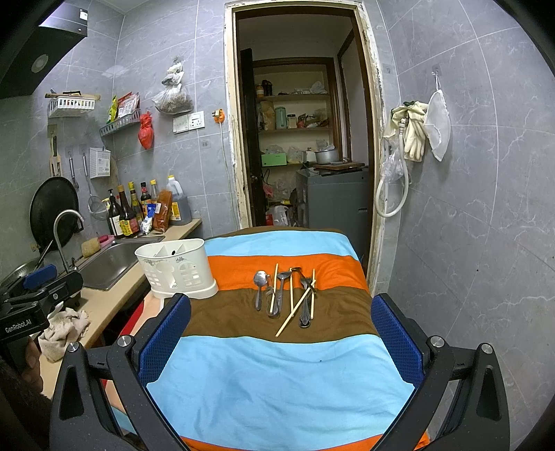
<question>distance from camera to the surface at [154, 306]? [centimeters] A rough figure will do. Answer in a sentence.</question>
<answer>Seen from the camera, the surface at [154, 306] lies at a depth of 44 centimetres.</answer>
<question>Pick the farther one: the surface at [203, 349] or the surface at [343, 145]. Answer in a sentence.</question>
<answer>Looking at the surface at [203, 349] and the surface at [343, 145], the one further back is the surface at [343, 145].</answer>
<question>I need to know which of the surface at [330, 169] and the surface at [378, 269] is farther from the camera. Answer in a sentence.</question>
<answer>As for the surface at [330, 169] and the surface at [378, 269], the farther away is the surface at [330, 169].</answer>
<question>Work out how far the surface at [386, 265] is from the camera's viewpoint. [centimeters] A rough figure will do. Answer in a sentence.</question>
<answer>The camera's distance to the surface at [386, 265] comes out to 115 centimetres.</answer>
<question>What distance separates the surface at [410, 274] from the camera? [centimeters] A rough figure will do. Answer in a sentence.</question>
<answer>In camera coordinates, the surface at [410, 274] has a depth of 93 centimetres.</answer>
